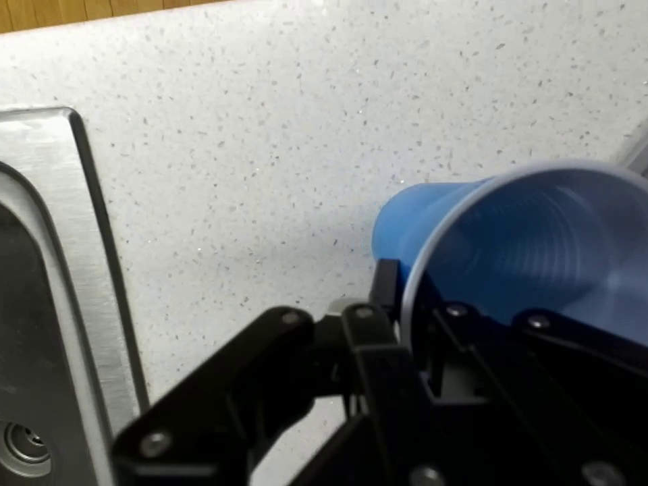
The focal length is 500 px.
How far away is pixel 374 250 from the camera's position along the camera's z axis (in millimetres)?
269

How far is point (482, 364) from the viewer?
4.00 inches

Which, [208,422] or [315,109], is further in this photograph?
[315,109]

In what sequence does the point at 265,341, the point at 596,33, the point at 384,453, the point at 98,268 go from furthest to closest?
the point at 98,268, the point at 596,33, the point at 265,341, the point at 384,453

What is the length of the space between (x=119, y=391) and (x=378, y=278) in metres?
0.229

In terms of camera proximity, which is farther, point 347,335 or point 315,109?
point 315,109

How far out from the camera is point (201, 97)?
0.274m

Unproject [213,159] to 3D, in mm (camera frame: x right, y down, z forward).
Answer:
(-63, -48, 280)

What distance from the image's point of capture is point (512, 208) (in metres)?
0.222

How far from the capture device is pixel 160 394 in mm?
311

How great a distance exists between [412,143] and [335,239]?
2.71 inches

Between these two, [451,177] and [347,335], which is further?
[451,177]

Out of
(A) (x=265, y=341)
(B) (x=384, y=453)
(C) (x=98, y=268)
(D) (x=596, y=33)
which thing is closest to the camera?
(B) (x=384, y=453)

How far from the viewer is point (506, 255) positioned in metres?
0.235

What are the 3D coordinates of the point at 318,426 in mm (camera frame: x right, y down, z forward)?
(-1, 45, 122)

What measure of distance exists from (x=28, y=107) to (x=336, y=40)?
0.180 m

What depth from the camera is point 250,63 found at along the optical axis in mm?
270

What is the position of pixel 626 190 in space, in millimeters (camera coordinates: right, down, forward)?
(93, -16, 157)

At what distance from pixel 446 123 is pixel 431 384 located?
178 mm

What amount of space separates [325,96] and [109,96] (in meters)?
0.123

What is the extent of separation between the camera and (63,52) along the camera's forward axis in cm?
27.3

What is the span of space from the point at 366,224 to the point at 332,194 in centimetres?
2.6

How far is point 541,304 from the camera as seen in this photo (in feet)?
0.704
